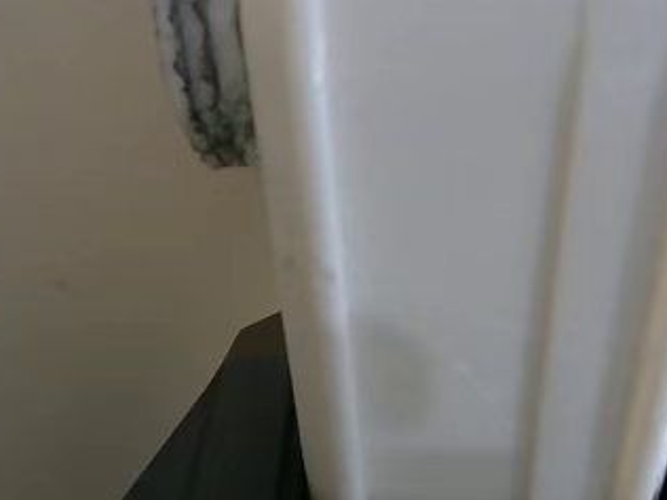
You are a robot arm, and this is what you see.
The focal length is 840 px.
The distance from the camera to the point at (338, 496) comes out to 6.2 centimetres.
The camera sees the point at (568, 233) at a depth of 5.6 centimetres.
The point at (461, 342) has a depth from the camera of 5.8 centimetres.
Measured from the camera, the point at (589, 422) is 5.8 centimetres away.
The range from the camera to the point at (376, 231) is 5.7 centimetres.
